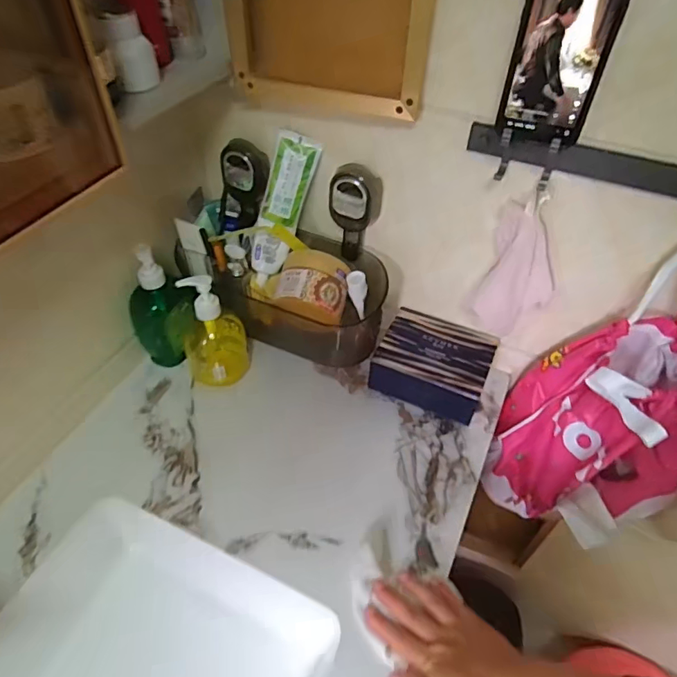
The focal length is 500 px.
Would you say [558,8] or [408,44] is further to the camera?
[408,44]

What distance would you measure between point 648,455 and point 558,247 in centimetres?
29.0

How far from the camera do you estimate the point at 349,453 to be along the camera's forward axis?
65.9cm

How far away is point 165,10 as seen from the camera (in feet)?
1.672

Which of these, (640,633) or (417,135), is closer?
(417,135)

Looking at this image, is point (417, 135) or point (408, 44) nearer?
point (408, 44)

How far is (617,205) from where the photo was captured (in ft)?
1.701

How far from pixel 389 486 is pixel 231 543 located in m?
0.197

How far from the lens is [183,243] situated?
0.686 m

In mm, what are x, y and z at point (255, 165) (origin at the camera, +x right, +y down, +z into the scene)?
(-111, -233, 670)

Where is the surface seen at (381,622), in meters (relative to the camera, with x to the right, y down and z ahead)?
(0.043, 0.285, 0.501)

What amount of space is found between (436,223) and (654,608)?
3.698 feet

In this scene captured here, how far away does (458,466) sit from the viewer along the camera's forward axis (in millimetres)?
637

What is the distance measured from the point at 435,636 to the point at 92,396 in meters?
0.511

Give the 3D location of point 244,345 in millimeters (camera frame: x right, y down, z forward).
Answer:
(-136, 9, 721)

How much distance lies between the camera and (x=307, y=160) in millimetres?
634

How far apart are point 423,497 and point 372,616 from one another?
0.494 feet

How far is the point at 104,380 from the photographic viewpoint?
2.246 feet

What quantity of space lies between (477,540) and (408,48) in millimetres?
1010

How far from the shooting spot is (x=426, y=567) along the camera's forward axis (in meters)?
0.547

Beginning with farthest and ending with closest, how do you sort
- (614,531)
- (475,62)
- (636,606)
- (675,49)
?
(636,606) → (614,531) → (475,62) → (675,49)

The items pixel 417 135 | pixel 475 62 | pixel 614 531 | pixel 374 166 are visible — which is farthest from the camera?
pixel 614 531

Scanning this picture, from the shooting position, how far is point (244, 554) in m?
0.553
